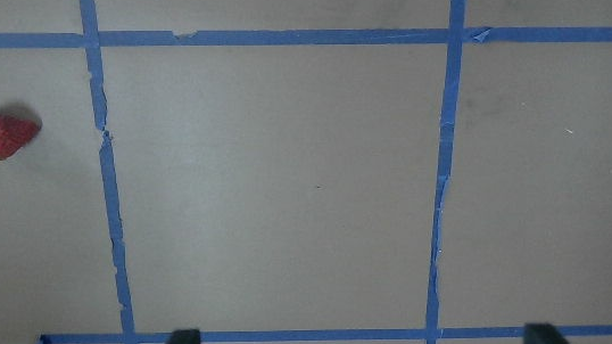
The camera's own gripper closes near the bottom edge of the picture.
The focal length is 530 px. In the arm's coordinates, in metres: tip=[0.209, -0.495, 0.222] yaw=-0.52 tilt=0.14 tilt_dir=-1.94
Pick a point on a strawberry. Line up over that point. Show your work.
Strawberry: pixel (0, 136)
Going straight down, the gripper lands at: (331, 152)
Gap right in the picture ≈ -0.217 m
Gap up in the picture ≈ 0.024 m
Picture right, in the arm's axes = (cos(yaw), sin(yaw)) = (cos(-0.52), sin(-0.52)) = (0.868, -0.497)
Picture up, in the arm's axes = (-sin(yaw), cos(yaw)) = (0.497, 0.868)
Move = gap right × picture right + gap up × picture up = -0.217 × (0.868, -0.497) + 0.024 × (0.497, 0.868) = (-0.176, 0.129) m
Target = tip + move = (0.209, -0.495) + (-0.176, 0.129) = (0.033, -0.366) m
Length of the move = √((-0.176)² + 0.129²) = 0.218 m
Lined up before moving (within 0.02 m)? 0.218 ≥ 0.02, so no
